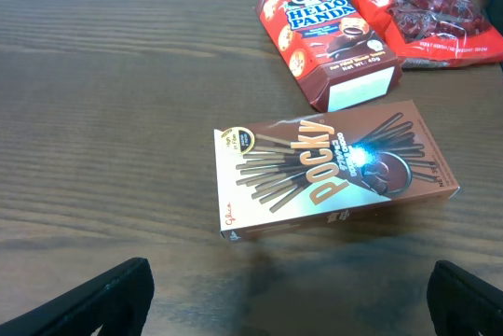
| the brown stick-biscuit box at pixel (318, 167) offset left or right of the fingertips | 2.0 cm right. |
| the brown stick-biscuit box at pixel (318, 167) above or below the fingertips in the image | Above. |
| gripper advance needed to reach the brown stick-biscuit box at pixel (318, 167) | 10.4 cm. |
